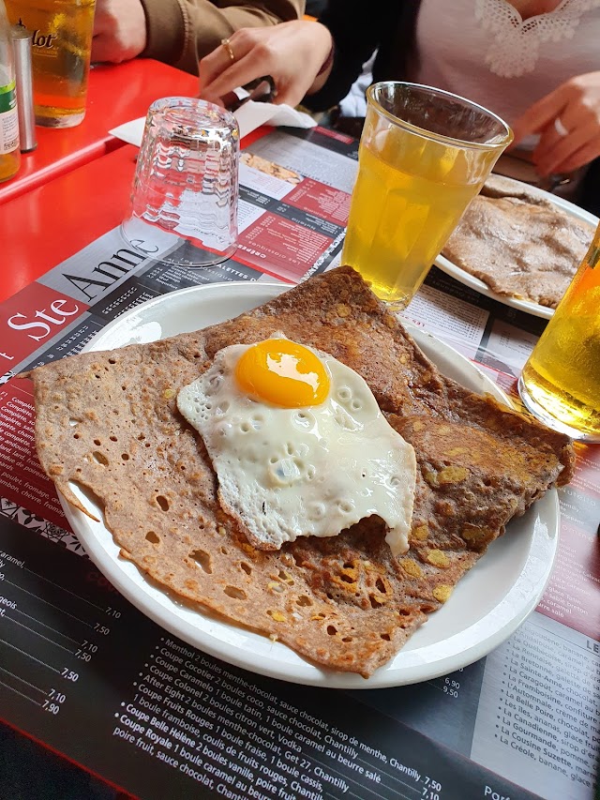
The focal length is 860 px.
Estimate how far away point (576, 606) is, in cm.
45.5
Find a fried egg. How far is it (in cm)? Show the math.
Position in the image: (299, 444)
Endpoints: (203, 374), (410, 526)
Apparent size = √((410 − 203)² + (526 − 374)²) = 257 px
Real size ≈ 13.3 cm
Distance = focal length × real size / apparent size = 860 × 13.3 / 257 = 44.5 cm
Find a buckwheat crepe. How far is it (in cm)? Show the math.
Position in the image: (308, 575)
Endpoints: (38, 436), (522, 511)
Apparent size = √((522 − 38)² + (511 − 436)²) = 490 px
Real size ≈ 24.9 cm
Distance = focal length × real size / apparent size = 860 × 24.9 / 490 = 43.7 cm
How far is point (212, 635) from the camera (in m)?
0.366
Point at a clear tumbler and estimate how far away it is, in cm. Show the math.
Position in the image: (187, 182)
Endpoints: (183, 264), (190, 98)
Apparent size = √((190 − 183)² + (264 − 98)²) = 166 px
Real size ≈ 12.0 cm
Distance = focal length × real size / apparent size = 860 × 12.0 / 166 = 62.2 cm
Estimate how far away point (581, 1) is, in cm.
81.6
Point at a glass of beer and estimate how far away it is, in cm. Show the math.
Position in the image: (415, 181)
Endpoints: (376, 294), (447, 93)
Apparent size = √((447 − 376)² + (294 − 93)²) = 213 px
Real size ≈ 14.1 cm
Distance = focal length × real size / apparent size = 860 × 14.1 / 213 = 56.9 cm
